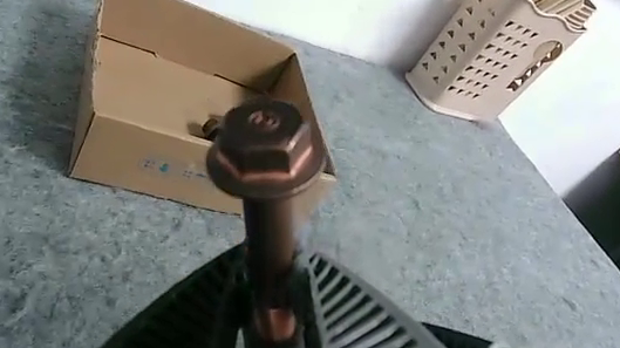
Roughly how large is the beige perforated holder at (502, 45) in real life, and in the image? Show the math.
Real size ≈ 15.0 cm
Edge pixels: (449, 114), (532, 3)
Size in the image = √((532 - 449)² + (114 - 3)²) = 139 px
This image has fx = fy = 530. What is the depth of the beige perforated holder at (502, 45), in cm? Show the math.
Depth = focal length × real size / size in the image = 530 × 15.0 / 139 = 57.2 cm
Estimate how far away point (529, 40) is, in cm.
58.6
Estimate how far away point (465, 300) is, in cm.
40.1
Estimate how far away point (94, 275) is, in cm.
25.5
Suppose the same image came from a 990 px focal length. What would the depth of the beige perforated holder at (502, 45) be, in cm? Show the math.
Depth = focal length × real size / size in the image = 990 × 15.0 / 139 = 106.8 cm
